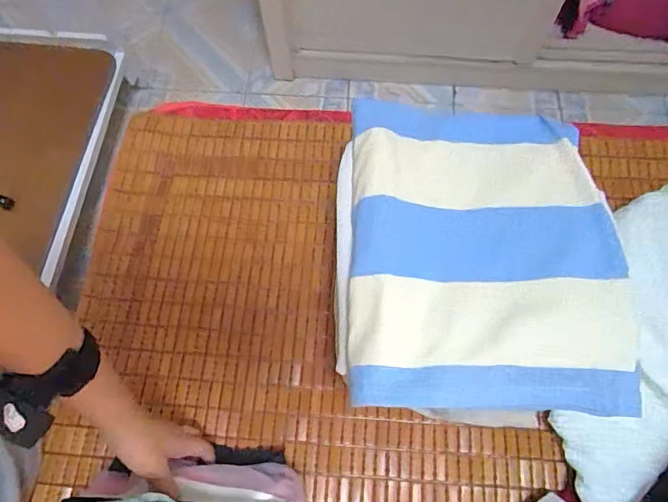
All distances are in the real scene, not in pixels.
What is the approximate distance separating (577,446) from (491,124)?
14.63 inches

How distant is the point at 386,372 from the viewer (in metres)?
0.40

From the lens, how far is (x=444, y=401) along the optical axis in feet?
1.27

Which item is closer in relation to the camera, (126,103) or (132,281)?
(132,281)

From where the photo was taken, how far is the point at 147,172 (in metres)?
0.71

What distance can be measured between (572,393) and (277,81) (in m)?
1.26

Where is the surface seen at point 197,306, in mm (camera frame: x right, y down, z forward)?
(-185, 75, 641)

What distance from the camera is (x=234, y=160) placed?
2.331 ft

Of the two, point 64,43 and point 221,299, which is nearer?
point 221,299

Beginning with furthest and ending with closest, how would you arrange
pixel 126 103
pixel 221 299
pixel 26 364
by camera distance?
pixel 126 103, pixel 221 299, pixel 26 364

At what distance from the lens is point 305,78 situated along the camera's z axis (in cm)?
142.0

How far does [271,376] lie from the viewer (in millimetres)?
608

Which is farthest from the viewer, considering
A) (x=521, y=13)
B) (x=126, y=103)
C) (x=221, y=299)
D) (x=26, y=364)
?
(x=126, y=103)

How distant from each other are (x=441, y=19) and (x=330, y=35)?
11.96 inches

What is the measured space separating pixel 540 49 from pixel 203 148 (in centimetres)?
107.9

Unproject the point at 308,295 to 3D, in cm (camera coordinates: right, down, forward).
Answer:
(-3.5, 6.1, 64.7)

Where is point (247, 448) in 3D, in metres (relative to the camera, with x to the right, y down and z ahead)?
(-0.104, 0.238, 0.568)

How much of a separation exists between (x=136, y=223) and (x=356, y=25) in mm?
898

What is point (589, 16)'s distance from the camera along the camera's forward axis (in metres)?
1.41

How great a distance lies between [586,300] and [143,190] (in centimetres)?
59.9

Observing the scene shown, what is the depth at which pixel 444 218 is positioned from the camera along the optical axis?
472mm

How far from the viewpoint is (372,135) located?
0.48 m
